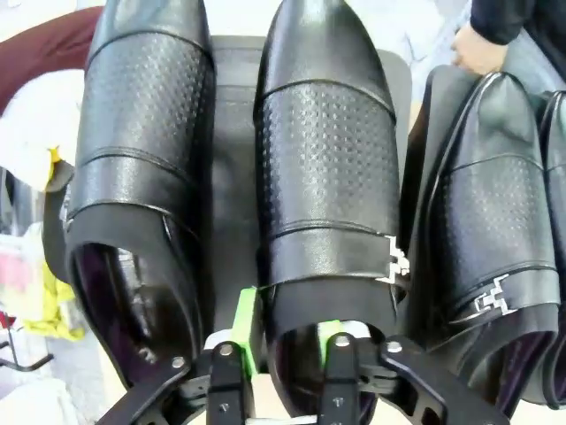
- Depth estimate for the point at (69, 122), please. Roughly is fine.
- Estimated at 60 centimeters.
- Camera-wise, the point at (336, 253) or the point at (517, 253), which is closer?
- the point at (336, 253)
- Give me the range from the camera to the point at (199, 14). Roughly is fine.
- That's 15 centimeters.
